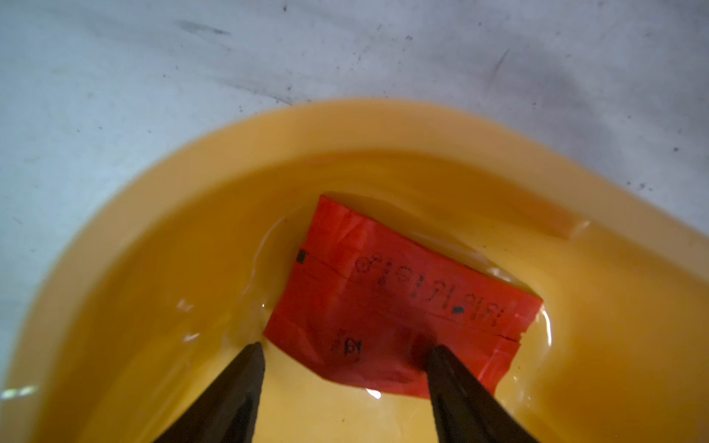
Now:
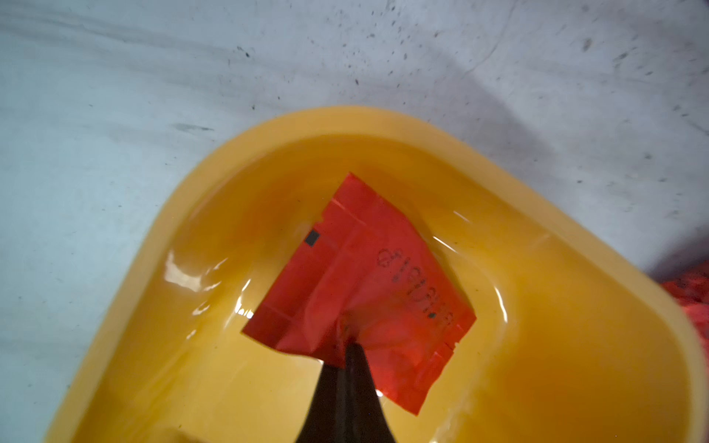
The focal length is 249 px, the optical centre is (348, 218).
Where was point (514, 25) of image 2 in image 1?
out of view
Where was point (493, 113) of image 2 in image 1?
[588, 50]
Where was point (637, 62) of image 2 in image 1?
out of view
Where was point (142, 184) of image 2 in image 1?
[131, 100]
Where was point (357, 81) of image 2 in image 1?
out of view
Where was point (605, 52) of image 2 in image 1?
out of view
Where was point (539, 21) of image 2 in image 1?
out of view
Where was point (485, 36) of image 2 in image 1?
out of view
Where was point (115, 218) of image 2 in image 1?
[93, 144]
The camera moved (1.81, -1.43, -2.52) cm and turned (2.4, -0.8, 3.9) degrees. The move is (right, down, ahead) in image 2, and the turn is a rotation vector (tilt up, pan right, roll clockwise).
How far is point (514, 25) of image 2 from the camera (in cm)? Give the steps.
Match in image 1: out of view, so can't triangulate
Depth ≈ 11.7 cm
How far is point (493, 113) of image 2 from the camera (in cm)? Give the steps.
Match in image 1: (588, 50)
Lens distortion: small, but non-square pixels can throw off triangulation
Depth ≈ 12.1 cm
